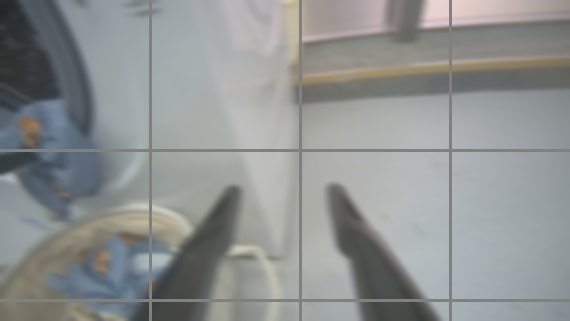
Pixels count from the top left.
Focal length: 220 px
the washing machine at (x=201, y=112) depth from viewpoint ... 8 in
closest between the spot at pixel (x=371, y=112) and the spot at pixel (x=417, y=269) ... The spot at pixel (x=417, y=269)
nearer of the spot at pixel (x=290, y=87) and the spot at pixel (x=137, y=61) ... The spot at pixel (x=137, y=61)
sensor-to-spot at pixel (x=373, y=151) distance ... 25 in
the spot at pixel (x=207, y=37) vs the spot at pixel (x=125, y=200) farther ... The spot at pixel (x=125, y=200)
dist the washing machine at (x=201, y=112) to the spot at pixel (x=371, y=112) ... 28 in
